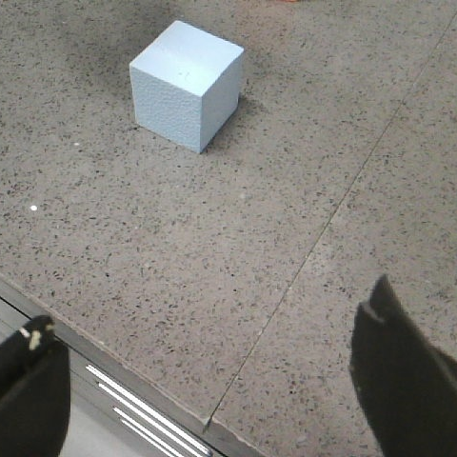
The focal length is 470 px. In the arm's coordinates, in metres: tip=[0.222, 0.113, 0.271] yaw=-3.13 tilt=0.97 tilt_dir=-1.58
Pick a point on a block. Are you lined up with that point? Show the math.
Block: at (186, 76)
Going straight down, the gripper lands at: (201, 454)
Error right in the picture ≈ -0.008 m
Error up in the picture ≈ 0.221 m
Picture right, in the arm's axes = (cos(yaw), sin(yaw)) = (cos(-3.13), sin(-3.13)) = (-1.000, -0.012)
Picture up, in the arm's axes = (-sin(yaw), cos(yaw)) = (0.012, -1.000)
Move = error right · picture right + error up · picture up = -0.008 · (-1.000, -0.012) + 0.221 · (0.012, -1.000) = (0.011, -0.221) m
Target = tip + move = (0.222, 0.113) + (0.011, -0.221) = (0.233, -0.108) m
Length of the move = √(0.011² + (-0.221)²) = 0.221 m
Lined up (within 0.02 m)? 0.221 ≥ 0.02, so no
